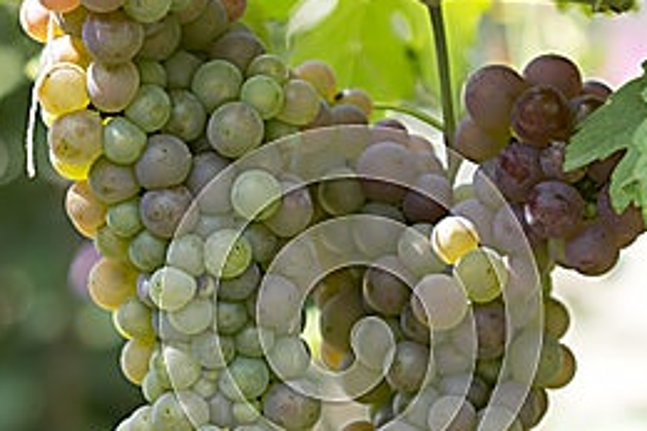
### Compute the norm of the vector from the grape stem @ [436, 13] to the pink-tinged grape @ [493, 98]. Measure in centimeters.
3.3cm

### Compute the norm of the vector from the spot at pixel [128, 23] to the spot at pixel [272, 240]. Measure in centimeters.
6.0cm

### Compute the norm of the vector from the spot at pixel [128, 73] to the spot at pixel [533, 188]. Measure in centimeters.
10.2cm

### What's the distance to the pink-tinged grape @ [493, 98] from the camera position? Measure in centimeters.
71.7cm

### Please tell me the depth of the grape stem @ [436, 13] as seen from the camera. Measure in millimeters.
737mm

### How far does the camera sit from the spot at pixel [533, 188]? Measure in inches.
27.7in

